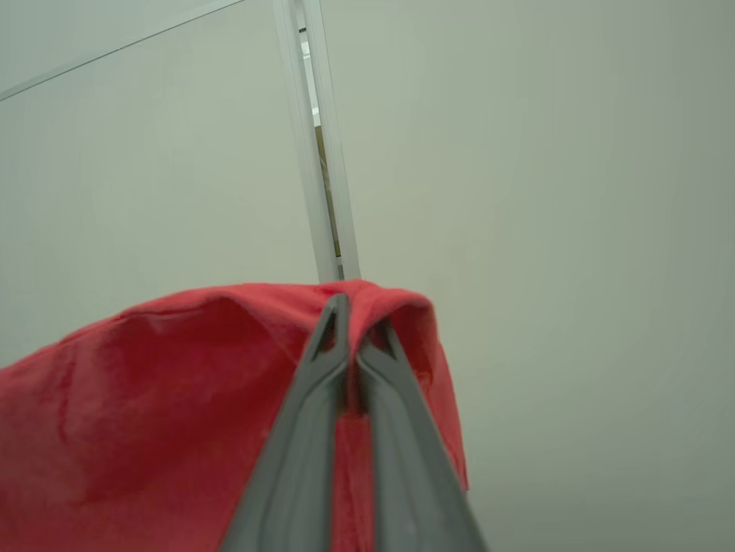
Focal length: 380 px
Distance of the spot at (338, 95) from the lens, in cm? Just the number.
65.7
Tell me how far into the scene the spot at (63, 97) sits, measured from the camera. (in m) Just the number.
0.764
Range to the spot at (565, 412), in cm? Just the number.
64.0
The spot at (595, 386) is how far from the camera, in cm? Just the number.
62.7
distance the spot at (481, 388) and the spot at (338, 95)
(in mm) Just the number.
565
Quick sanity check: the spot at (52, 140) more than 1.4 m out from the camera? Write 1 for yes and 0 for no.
0
